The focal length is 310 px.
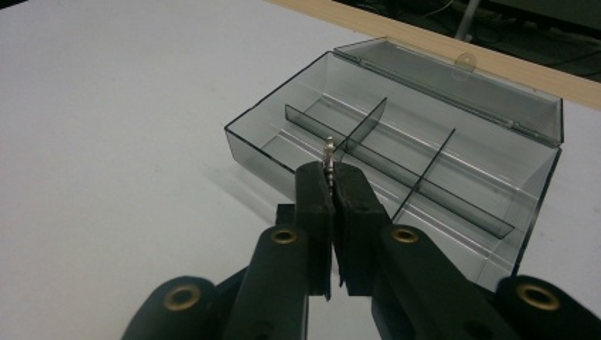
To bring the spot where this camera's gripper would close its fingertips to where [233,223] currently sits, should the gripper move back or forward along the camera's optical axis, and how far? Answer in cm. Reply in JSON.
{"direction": "forward", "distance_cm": 10.0}

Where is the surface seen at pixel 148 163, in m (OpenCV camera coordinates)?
(-0.121, -0.005, 0.246)

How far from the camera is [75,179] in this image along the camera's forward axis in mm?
236

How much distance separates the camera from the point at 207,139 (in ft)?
0.861

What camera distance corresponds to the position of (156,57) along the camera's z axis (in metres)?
0.343

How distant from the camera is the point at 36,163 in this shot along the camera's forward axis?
24.6 centimetres

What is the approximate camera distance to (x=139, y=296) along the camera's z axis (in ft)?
0.596

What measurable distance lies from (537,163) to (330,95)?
169 millimetres

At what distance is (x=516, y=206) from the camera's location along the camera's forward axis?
0.203 metres

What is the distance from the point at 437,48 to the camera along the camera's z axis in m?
0.374

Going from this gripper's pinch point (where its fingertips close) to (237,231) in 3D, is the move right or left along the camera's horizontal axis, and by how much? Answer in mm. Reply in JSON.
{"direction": "left", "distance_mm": 51}

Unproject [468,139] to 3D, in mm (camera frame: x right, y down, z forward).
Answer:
(130, -23, 237)

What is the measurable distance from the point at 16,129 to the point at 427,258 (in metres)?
0.350

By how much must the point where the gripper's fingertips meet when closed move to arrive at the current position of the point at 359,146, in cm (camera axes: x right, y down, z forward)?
(3.5, -2.4, 11.8)

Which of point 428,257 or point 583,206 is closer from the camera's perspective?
point 428,257

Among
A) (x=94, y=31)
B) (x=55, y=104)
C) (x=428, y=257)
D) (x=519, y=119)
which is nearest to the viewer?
(x=428, y=257)

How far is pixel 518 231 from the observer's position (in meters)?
0.173

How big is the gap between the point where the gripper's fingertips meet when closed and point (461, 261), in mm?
131

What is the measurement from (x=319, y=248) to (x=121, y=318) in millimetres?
157

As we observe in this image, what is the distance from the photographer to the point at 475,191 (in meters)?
0.223

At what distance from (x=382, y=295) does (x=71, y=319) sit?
0.189 meters

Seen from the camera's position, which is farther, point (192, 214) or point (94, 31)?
point (94, 31)

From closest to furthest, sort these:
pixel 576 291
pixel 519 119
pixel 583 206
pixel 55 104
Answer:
pixel 576 291, pixel 583 206, pixel 519 119, pixel 55 104

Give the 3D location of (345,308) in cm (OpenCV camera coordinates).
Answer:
(2.6, 8.0, 17.7)

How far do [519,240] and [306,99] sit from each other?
0.608 feet

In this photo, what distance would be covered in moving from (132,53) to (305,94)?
22.2 cm
